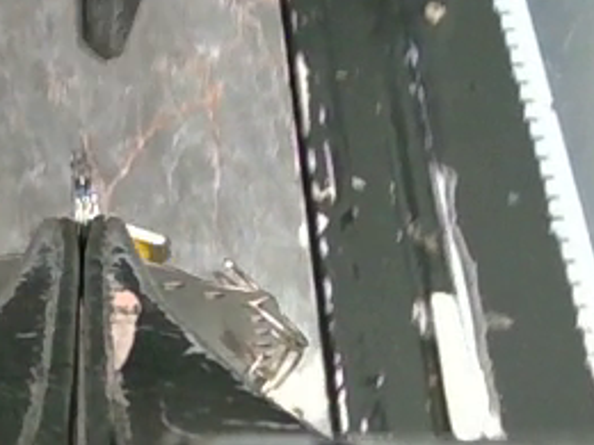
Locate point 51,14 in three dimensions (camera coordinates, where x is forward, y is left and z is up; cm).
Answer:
(51.1, 13.2, 11.1)

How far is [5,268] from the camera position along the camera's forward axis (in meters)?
0.450

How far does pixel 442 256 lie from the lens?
48.8 centimetres

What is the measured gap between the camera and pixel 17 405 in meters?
0.080

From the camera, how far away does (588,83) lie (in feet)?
1.779

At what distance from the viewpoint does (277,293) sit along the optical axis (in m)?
0.470

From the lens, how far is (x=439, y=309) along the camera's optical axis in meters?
0.478

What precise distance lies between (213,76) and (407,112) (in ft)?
0.327

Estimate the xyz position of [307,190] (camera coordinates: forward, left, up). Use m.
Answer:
(0.497, -0.003, 0.016)

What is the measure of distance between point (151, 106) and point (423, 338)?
0.171 metres

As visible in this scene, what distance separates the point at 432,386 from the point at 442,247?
66mm

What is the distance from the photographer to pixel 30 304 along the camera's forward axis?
10.5 cm

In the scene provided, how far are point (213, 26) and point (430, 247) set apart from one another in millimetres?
159

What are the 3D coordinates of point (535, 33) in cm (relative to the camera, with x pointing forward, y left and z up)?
(55.1, -12.3, 10.2)

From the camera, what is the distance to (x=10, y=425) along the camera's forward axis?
7.5cm

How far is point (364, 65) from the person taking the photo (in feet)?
1.727
